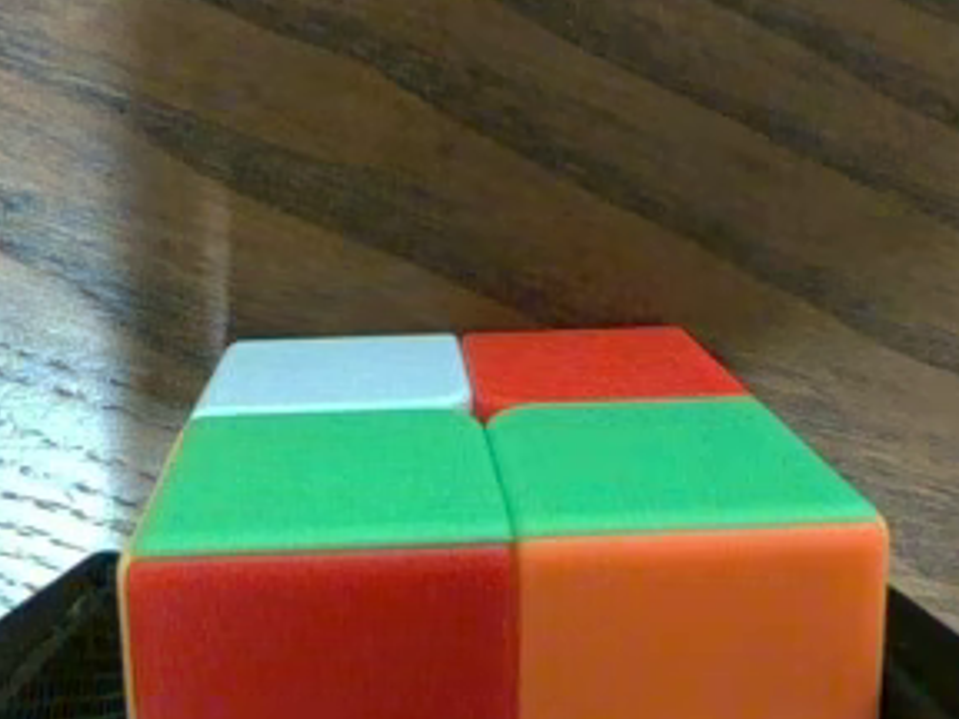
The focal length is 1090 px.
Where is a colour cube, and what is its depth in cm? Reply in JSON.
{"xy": [511, 624], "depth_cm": 7.2}
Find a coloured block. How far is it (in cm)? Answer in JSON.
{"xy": [551, 364], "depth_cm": 10.6}
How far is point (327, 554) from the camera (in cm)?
7.1
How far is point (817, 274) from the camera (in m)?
0.119
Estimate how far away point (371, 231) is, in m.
0.114
